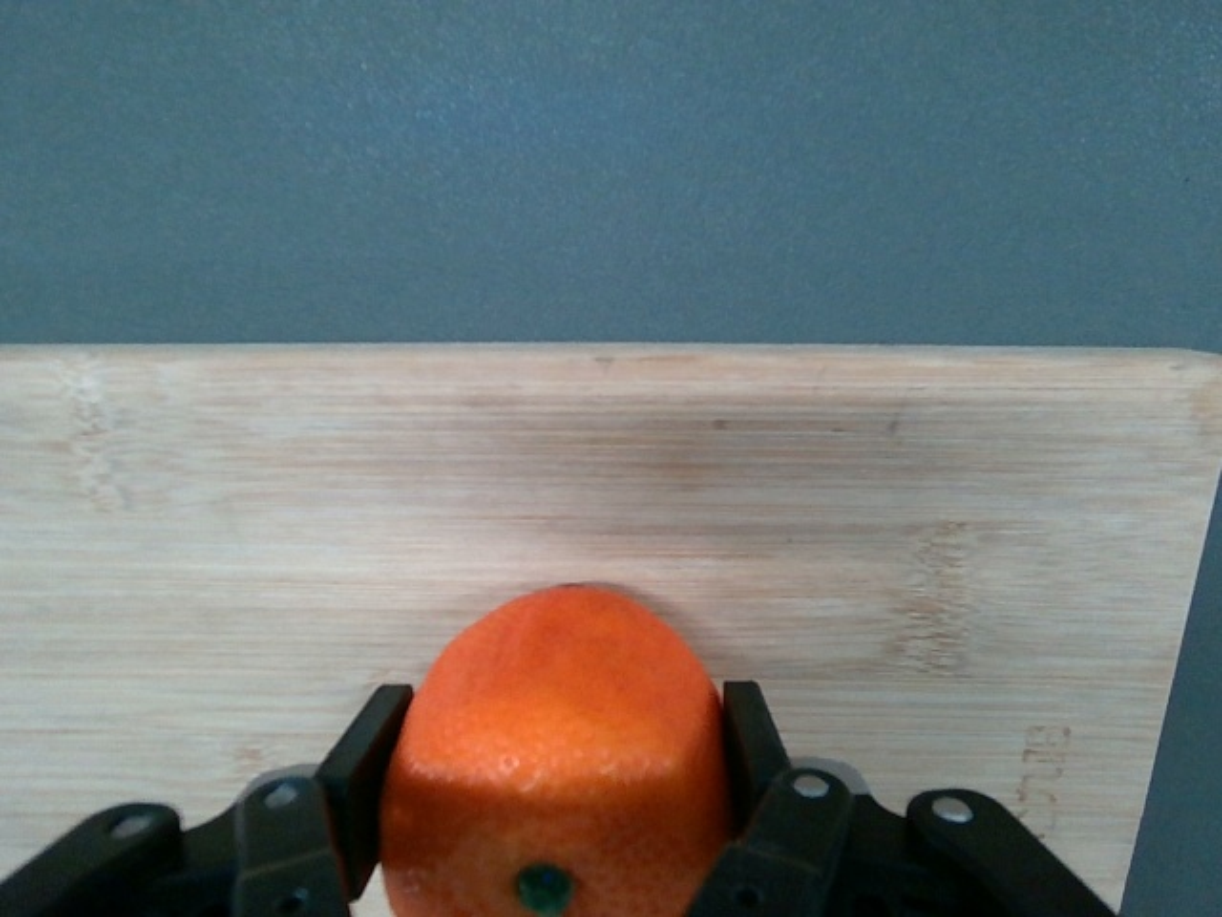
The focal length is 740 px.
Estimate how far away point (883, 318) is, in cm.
15.9
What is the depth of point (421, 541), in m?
0.160
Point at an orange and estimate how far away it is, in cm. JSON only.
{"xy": [552, 753], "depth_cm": 11.9}
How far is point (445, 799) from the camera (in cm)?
11.9
